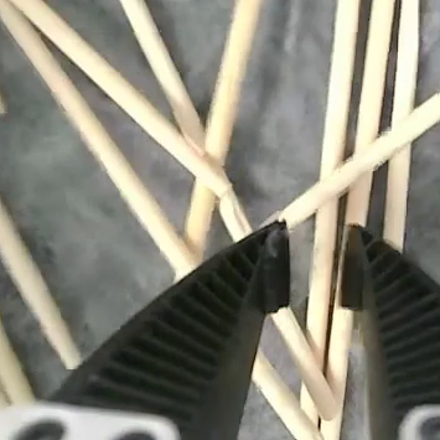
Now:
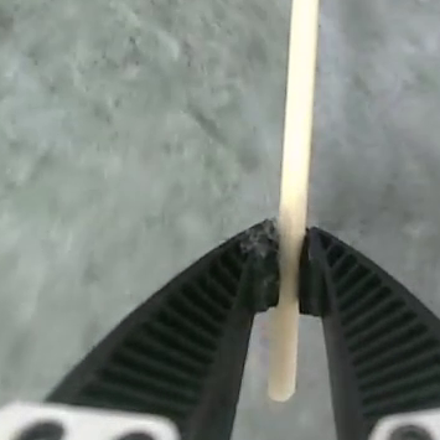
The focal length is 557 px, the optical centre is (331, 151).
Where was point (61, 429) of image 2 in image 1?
on the gripper
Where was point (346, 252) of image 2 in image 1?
on the gripper
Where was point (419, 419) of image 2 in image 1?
on the gripper
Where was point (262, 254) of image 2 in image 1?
on the gripper
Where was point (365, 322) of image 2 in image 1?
on the gripper
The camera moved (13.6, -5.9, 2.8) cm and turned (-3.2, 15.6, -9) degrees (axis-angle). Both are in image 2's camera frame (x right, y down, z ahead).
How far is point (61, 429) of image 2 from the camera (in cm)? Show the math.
Match in image 1: it moves with the camera, so can't triangulate
Depth by eye ≈ 7.1 cm
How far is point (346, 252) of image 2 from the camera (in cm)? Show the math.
Match in image 1: it moves with the camera, so can't triangulate
Depth by eye ≈ 11.9 cm
